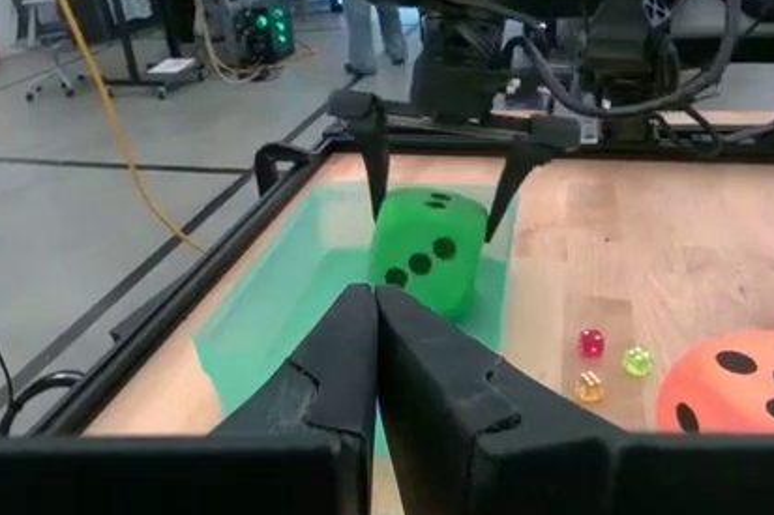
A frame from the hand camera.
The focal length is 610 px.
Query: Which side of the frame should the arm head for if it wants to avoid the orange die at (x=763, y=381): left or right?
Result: left
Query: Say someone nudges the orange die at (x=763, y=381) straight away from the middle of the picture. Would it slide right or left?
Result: right
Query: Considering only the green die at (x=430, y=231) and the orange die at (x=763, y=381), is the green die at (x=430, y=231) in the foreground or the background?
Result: the background
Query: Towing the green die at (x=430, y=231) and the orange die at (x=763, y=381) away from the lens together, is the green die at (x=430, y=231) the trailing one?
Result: no
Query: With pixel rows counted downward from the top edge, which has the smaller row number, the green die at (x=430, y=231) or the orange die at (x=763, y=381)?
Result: the green die
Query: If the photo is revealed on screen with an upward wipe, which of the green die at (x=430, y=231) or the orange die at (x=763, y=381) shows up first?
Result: the orange die
